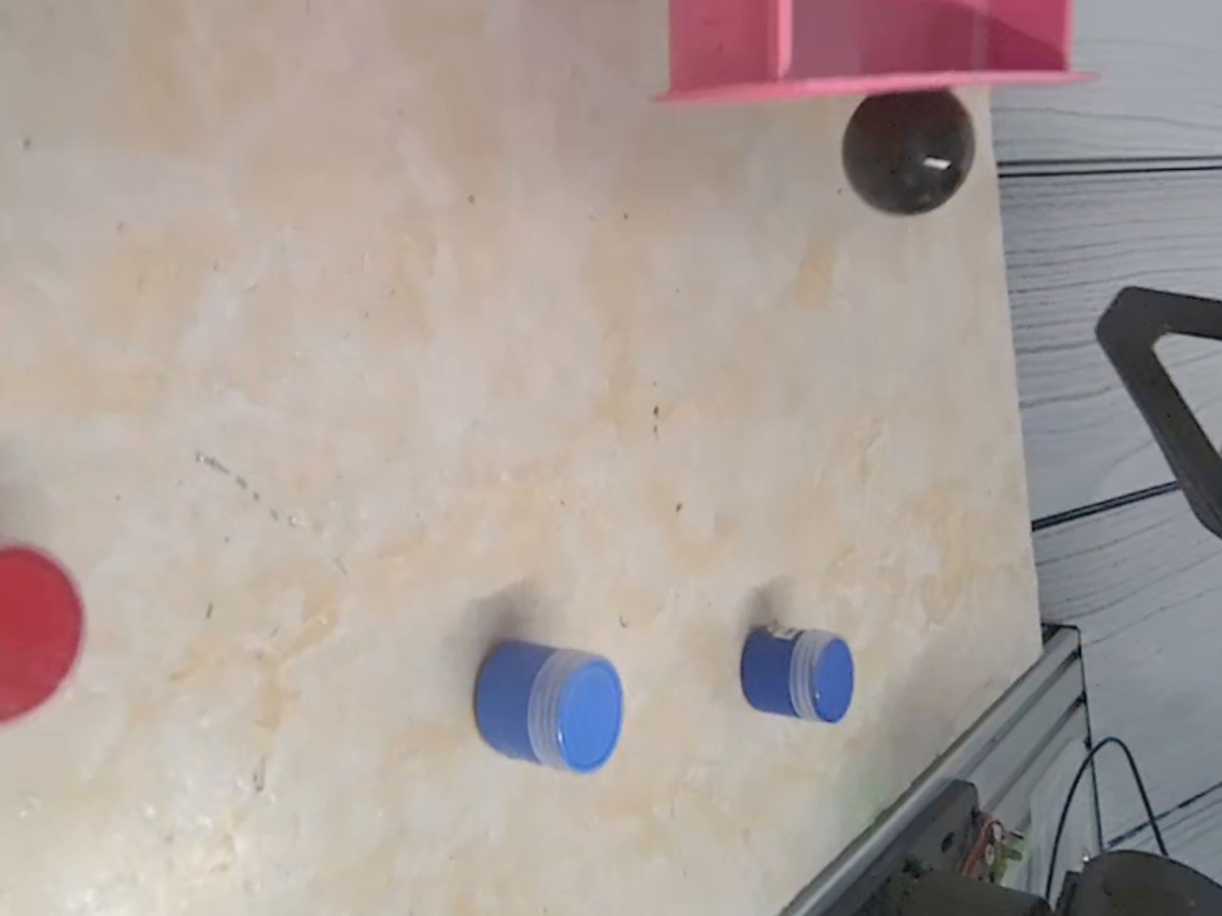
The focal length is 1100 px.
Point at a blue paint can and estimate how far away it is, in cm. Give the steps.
Pixel: (545, 691)
Opposite edges: (474, 691), (620, 720)
Apparent size = √((620 − 474)² + (720 − 691)²) = 149 px
Real size ≈ 4.4 cm
Depth = focal length × real size ÷ apparent size = 1100 × 4.4 ÷ 149 = 32.5 cm
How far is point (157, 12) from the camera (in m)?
0.266
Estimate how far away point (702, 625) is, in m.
0.425
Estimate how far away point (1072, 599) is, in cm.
69.8
